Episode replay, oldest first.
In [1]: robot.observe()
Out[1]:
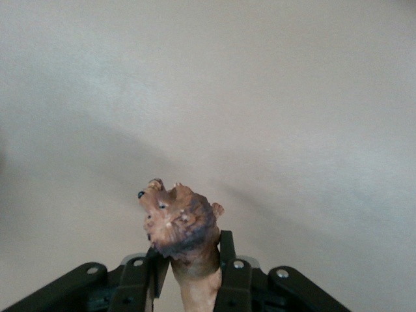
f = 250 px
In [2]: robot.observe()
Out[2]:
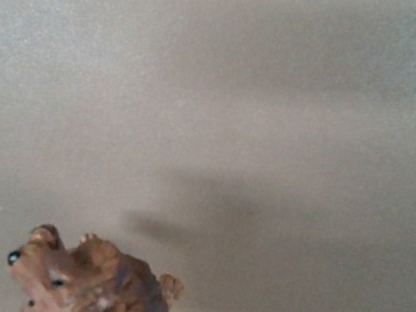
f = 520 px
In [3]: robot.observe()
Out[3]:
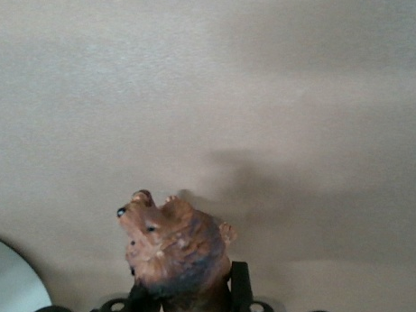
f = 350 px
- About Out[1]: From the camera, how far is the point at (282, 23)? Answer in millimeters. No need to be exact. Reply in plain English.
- I'd say 258 mm.
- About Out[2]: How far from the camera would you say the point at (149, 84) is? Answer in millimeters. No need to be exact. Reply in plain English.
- Close to 199 mm.
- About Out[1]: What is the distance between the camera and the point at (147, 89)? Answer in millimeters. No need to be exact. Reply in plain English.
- Depth: 273 mm.
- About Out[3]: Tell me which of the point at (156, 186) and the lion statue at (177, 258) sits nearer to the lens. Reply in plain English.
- The lion statue at (177, 258), I think.
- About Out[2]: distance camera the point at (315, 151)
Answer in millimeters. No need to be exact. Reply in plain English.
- The point at (315, 151) sits about 203 mm away.
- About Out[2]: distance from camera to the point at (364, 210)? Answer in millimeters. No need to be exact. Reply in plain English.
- That's 208 mm.
